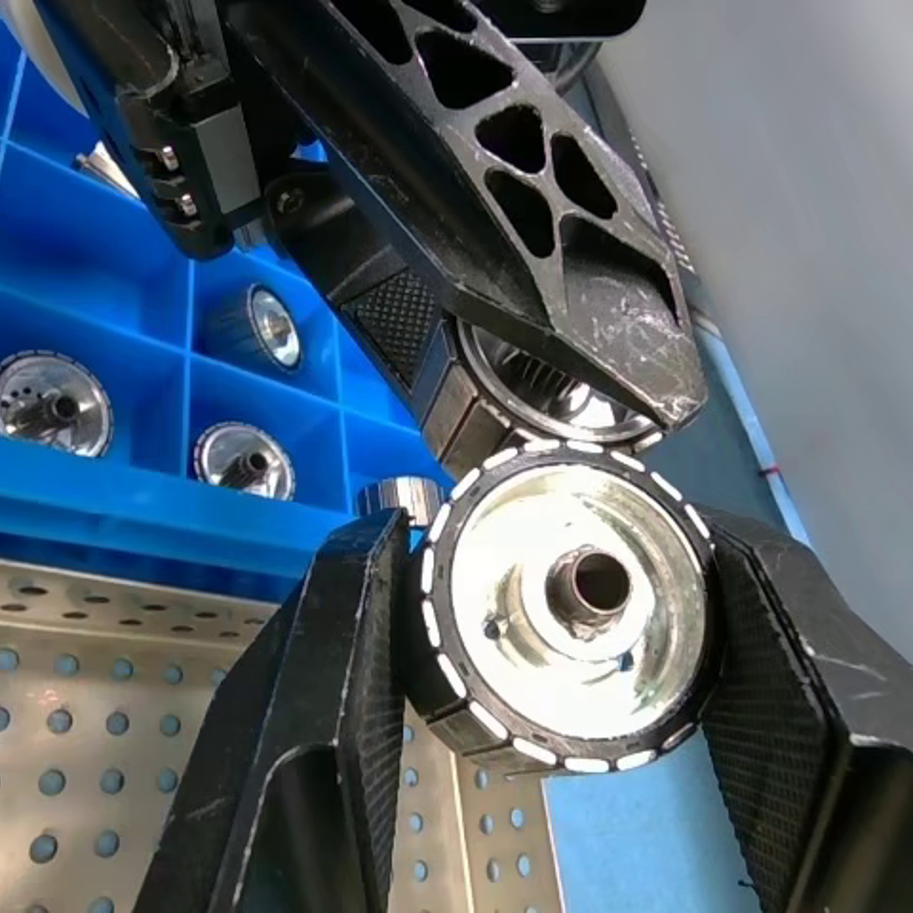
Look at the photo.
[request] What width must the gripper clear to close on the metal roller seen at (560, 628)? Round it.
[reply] Looks like 0.03 m.
